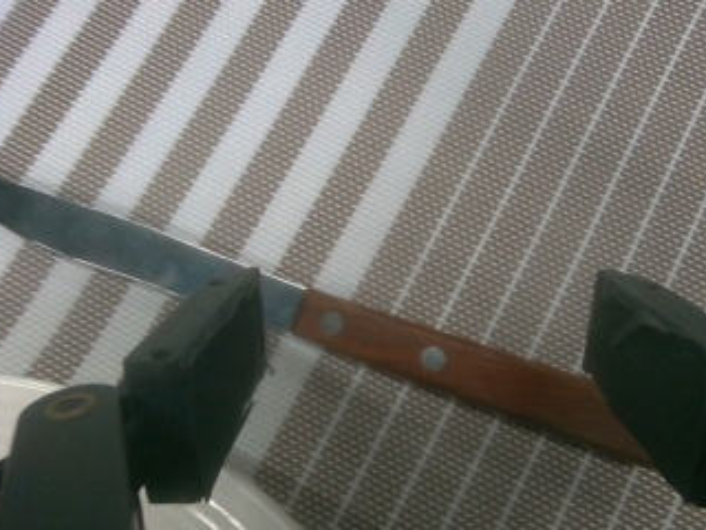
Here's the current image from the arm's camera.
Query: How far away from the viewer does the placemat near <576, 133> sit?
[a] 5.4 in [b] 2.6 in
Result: a
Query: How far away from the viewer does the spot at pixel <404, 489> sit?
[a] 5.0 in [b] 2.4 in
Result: a
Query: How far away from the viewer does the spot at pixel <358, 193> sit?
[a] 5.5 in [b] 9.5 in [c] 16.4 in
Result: a
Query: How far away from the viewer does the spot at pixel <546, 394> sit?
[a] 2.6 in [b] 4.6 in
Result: b
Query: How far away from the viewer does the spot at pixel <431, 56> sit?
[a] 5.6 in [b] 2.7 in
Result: a
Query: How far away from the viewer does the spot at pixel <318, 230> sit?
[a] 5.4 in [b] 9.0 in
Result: a
